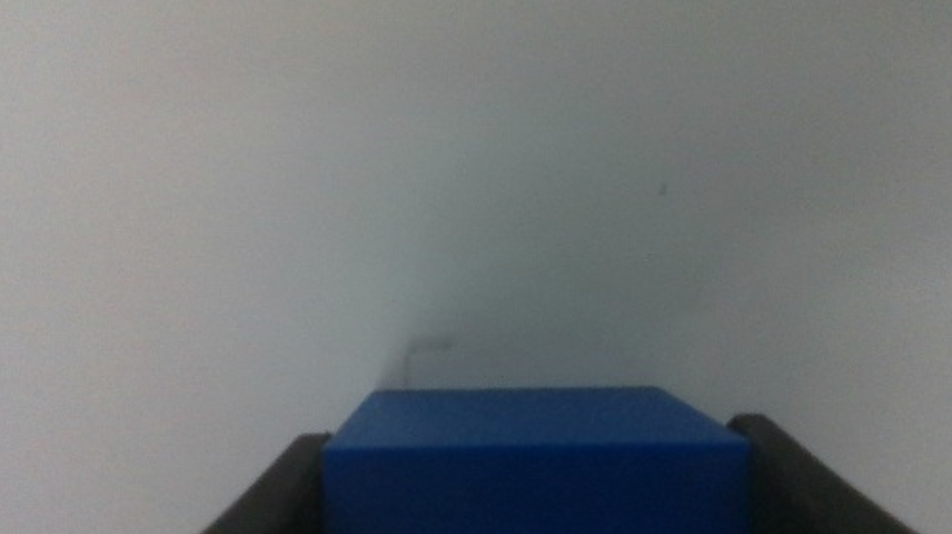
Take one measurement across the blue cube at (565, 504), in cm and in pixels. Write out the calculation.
Actual size ≈ 5.2 cm
Opposite edges: (325, 504), (746, 504)
Size in pixels = 746 - 325 = 421 px
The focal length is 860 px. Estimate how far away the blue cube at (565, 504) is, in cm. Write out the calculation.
Depth = focal length · actual size / size in pixels = 860 · 5.2 / 421 = 10.6 cm
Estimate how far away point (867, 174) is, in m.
0.167
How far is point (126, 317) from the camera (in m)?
0.159
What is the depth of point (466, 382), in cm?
16.1
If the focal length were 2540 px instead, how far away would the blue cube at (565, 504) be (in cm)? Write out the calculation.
Depth = focal length · actual size / size in pixels = 2540 · 5.2 / 421 = 31.4 cm
